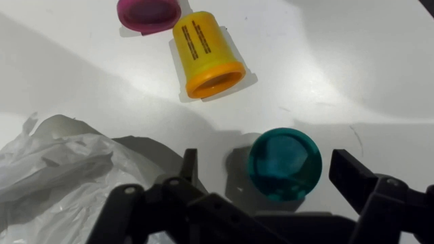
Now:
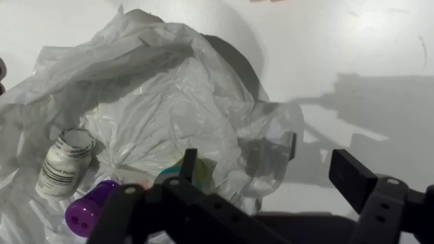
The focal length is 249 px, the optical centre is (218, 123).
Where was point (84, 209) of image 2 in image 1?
out of view
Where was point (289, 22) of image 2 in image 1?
[223, 120]
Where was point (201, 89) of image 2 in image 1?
hidden
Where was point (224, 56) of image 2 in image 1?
[159, 157]
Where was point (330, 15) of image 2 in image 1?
[262, 110]
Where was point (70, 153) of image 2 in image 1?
out of view
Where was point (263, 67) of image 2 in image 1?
[203, 166]
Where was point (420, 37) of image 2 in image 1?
[351, 127]
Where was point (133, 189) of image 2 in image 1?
on the gripper
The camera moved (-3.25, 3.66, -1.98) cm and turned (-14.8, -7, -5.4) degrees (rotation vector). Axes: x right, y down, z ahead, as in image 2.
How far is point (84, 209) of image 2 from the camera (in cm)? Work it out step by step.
Match in image 1: out of view, so can't triangulate
Depth by eye: about 27.6 cm
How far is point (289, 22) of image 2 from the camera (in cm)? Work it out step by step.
Match in image 1: (223, 120)
Lens distortion: small
With the camera's turn undone = (223, 120) rotated by (14.8, 7, 5.4) degrees = (258, 56)
Disparity in y = 56 - 22 = 34 px
Pixels from centre = 56 - 123 = -67 px
Depth = (focal length * move down - pixels from centre * move ahead) / disparity = (249 * 3.66 - (-67) * (-1.98)) / 34 = (911.34 - 132.66) / 34 = 778.68 / 34 = 22.9 cm
